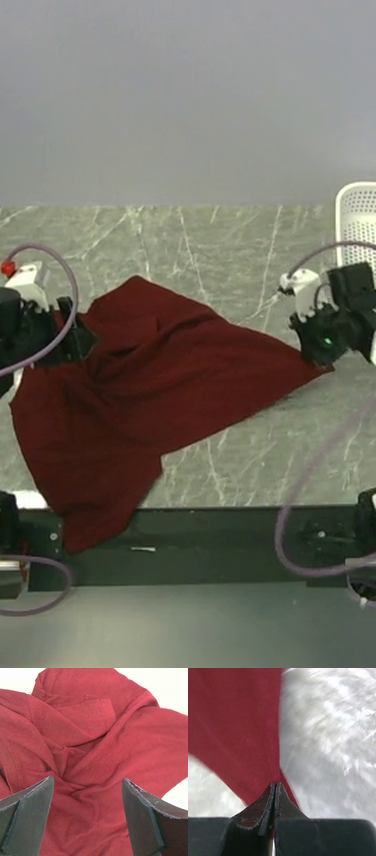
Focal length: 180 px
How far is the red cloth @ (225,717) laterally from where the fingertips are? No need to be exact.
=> left: 69 mm
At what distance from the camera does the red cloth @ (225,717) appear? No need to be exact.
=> about 226 mm
